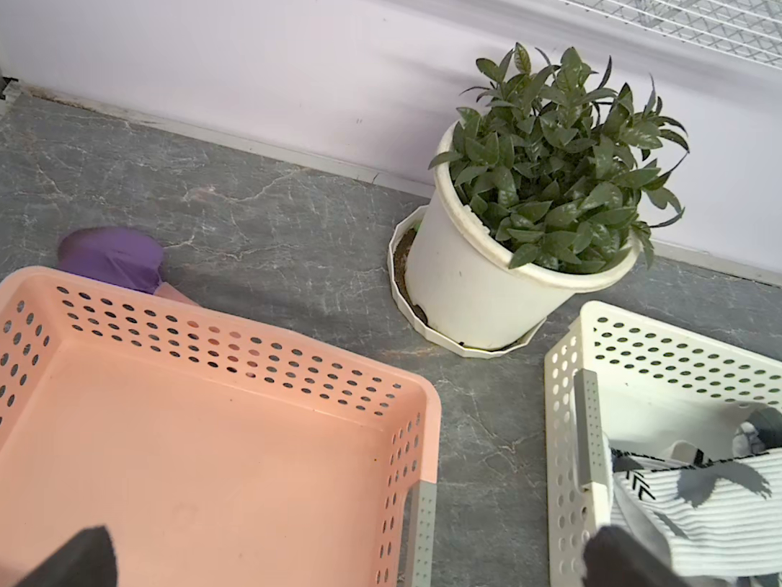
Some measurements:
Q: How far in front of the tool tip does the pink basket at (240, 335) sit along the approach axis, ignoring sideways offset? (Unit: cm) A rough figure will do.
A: 23
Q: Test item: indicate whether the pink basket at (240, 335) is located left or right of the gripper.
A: left
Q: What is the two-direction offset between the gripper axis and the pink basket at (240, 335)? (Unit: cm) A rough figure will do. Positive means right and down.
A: -7, 10
